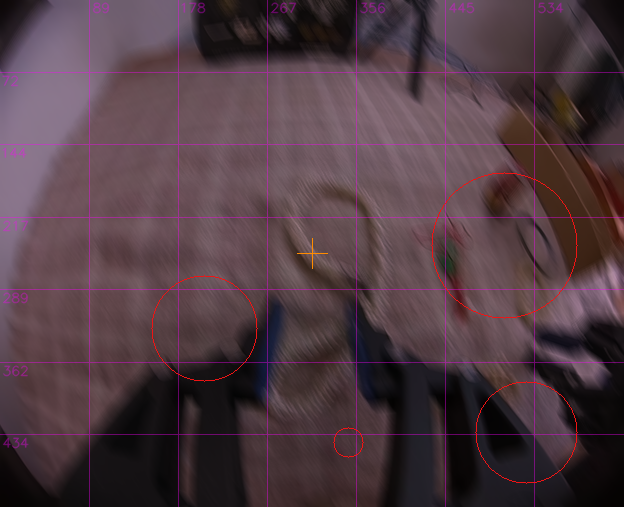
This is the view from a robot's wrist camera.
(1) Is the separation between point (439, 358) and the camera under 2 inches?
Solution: no
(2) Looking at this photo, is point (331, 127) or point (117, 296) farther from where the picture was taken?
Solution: point (331, 127)
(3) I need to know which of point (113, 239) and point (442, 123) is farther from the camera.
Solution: point (442, 123)
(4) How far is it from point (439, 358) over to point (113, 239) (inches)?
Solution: approx. 9 inches
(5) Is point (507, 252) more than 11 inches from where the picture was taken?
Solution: no
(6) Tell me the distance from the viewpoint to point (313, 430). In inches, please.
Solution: approx. 4 inches
